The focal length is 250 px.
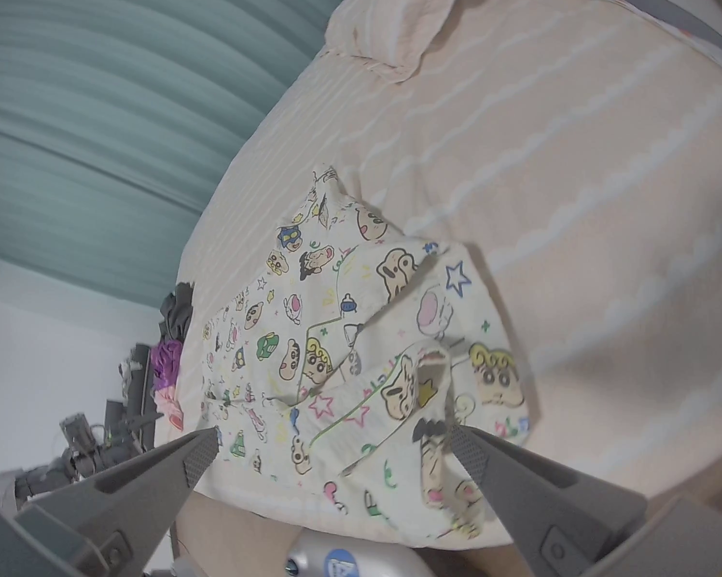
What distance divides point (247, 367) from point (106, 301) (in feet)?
9.433

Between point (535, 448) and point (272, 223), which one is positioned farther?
point (272, 223)

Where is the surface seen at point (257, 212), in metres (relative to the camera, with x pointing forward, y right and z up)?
(0.573, -0.251, 0.191)

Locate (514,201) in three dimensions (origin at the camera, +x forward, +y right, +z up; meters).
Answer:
(0.186, 0.126, 0.072)

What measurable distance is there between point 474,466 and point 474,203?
200mm

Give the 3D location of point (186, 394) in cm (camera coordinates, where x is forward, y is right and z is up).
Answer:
(60.0, -52.4, -31.7)

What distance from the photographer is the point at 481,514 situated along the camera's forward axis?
0.407 feet

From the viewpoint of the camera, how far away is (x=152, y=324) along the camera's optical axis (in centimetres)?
217.5

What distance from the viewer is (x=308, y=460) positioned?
0.207 meters

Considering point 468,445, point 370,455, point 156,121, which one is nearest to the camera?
point 468,445

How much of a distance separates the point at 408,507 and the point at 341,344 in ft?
0.504

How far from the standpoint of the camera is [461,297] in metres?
0.181

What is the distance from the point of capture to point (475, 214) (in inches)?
8.04

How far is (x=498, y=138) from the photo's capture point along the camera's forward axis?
8.18 inches

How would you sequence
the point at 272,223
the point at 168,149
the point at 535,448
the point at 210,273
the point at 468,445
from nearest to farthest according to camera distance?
the point at 468,445, the point at 535,448, the point at 272,223, the point at 210,273, the point at 168,149

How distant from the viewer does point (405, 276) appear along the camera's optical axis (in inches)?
7.98

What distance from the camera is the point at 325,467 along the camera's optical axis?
0.625 ft

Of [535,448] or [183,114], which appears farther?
[183,114]

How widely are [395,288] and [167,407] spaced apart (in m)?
0.886

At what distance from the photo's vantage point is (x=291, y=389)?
0.283m

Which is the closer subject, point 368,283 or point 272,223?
point 368,283

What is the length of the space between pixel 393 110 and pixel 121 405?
3.012 meters

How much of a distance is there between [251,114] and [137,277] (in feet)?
6.073
